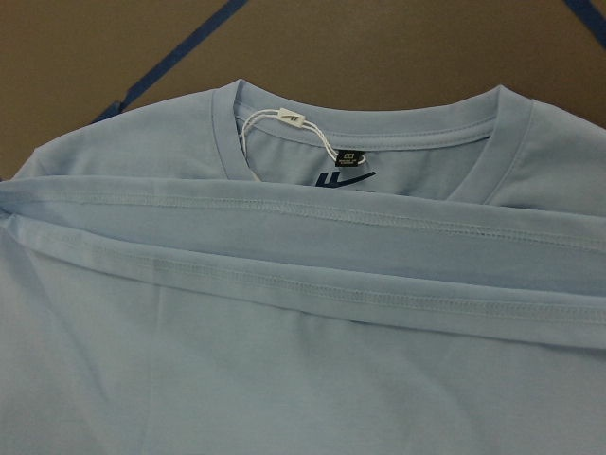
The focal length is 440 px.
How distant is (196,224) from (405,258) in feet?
0.463

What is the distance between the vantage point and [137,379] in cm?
30.9

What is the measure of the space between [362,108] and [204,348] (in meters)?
0.188

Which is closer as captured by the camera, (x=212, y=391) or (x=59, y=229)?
(x=212, y=391)

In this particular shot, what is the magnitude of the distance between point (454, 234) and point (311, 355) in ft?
0.376

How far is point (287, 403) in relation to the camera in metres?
0.278

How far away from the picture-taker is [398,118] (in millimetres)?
265

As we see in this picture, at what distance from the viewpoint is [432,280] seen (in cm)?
25.8

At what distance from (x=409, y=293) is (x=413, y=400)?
0.206 feet

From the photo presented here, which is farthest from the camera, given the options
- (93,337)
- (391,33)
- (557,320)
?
(93,337)

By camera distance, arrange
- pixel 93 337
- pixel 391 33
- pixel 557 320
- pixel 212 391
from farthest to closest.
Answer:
pixel 93 337 > pixel 212 391 > pixel 391 33 > pixel 557 320

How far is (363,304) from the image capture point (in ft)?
0.867

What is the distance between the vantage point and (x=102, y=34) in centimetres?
32.4

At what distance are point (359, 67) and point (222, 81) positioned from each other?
0.092 meters

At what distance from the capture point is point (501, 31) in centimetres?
25.1

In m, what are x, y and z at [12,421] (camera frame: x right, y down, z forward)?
(-0.228, 0.152, 0.340)

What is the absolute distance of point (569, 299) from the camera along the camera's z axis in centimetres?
23.7

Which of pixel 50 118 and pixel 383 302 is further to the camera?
pixel 50 118

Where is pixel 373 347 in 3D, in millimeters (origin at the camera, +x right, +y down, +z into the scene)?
(42, 73, 265)

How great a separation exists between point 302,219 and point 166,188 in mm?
102

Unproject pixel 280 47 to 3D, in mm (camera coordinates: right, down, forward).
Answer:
(-15, -117, 287)

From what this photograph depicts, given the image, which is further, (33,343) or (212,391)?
(33,343)

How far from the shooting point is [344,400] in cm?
26.8
